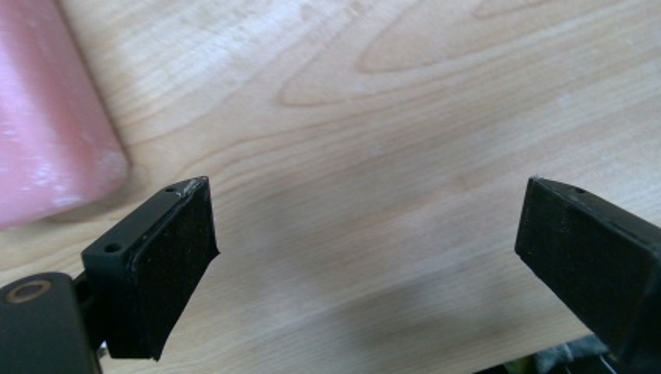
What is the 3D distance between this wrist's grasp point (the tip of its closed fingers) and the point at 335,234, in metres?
0.022

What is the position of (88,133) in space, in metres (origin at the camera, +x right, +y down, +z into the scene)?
(-0.072, -0.016, 0.099)

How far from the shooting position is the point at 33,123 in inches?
3.51

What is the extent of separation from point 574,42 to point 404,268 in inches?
3.69

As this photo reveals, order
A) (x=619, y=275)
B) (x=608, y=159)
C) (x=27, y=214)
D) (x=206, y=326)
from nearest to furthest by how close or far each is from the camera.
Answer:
1. (x=619, y=275)
2. (x=27, y=214)
3. (x=608, y=159)
4. (x=206, y=326)

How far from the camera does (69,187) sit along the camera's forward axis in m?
0.094

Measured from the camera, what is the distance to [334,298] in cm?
13.2

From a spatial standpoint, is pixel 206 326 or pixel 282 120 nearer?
pixel 282 120

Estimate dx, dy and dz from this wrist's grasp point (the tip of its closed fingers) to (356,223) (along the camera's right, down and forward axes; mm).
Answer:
(-1, 11, 12)

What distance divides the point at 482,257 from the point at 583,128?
0.183 ft

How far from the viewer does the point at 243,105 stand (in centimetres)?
11.4

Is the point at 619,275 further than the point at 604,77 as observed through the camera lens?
No

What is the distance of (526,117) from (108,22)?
14.1 centimetres

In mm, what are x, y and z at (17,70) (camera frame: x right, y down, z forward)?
(-81, -30, 87)

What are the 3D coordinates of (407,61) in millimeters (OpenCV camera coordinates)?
(25, -41, 109)

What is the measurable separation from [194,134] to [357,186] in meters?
0.060

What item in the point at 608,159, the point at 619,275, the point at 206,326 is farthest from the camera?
the point at 206,326

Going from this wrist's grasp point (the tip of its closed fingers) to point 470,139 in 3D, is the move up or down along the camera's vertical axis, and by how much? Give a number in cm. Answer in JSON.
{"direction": "up", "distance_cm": 1.8}

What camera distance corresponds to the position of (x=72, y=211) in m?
0.125

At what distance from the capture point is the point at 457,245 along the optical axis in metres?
0.125

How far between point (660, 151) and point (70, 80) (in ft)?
0.623

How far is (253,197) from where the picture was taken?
0.400ft

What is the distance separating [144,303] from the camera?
2.46 inches

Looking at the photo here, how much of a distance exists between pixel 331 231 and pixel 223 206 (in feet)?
0.132

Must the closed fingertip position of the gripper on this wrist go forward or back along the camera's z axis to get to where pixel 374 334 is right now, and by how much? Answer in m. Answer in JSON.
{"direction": "forward", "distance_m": 0.024}

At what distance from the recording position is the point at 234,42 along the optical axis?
10.9 centimetres

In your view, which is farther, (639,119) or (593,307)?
(639,119)
